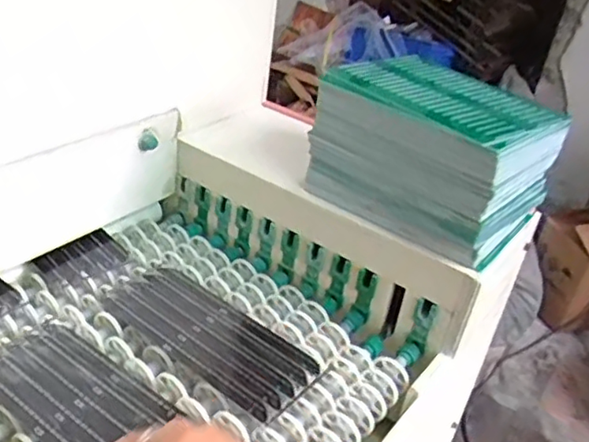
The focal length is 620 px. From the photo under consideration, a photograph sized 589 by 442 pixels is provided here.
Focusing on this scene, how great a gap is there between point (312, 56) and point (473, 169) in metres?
2.108

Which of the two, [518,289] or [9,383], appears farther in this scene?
[518,289]

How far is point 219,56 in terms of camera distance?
857mm

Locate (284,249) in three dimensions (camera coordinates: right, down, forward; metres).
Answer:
(-0.013, 0.035, 0.752)

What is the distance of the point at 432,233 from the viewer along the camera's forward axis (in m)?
0.627

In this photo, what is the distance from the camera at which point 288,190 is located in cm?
71.8

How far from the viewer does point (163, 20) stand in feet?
2.634

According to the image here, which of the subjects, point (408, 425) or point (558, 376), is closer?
point (408, 425)

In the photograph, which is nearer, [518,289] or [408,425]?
[408,425]

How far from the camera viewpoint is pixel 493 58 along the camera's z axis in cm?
221.7

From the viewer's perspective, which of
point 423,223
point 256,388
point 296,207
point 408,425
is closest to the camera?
point 256,388

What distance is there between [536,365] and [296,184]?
1.550 meters

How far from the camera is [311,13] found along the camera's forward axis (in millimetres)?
2794

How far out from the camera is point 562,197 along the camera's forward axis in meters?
2.070

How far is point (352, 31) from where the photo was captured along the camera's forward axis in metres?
2.672

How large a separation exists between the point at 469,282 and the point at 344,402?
0.556 feet

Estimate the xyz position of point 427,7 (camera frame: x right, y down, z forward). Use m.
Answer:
(0.484, -0.777, 2.293)

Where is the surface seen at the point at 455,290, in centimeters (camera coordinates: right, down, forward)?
(16.1, 6.9, 63.3)

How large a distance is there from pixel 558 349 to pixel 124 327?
1787mm

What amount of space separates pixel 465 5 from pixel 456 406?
5.466ft

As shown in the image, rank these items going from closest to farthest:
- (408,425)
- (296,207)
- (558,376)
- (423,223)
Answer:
1. (423,223)
2. (296,207)
3. (408,425)
4. (558,376)

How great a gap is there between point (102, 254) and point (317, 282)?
0.255m

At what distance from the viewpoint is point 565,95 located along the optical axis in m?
2.174
